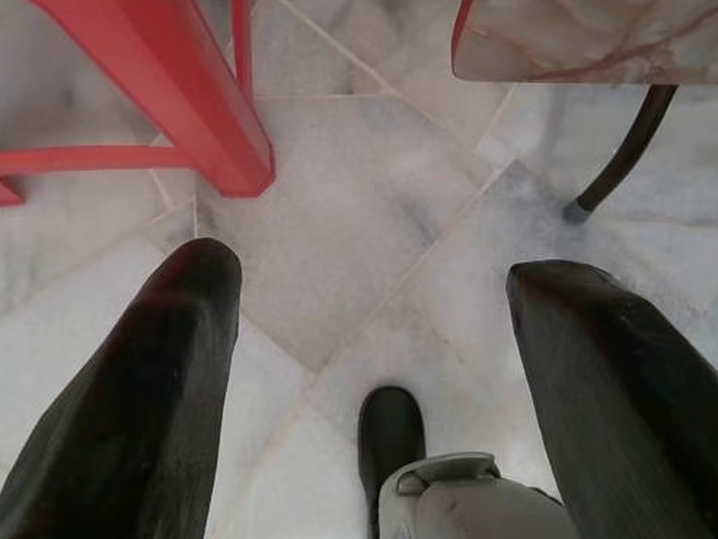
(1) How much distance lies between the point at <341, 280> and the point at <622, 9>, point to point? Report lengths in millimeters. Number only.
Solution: 401
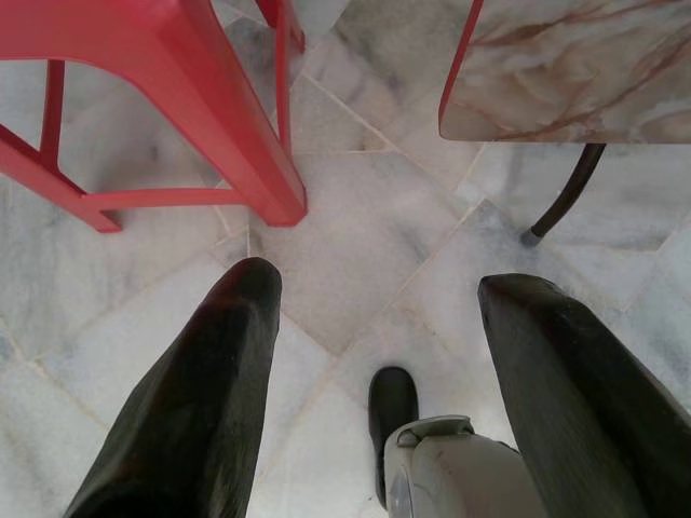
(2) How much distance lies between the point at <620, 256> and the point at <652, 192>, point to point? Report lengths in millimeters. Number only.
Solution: 115
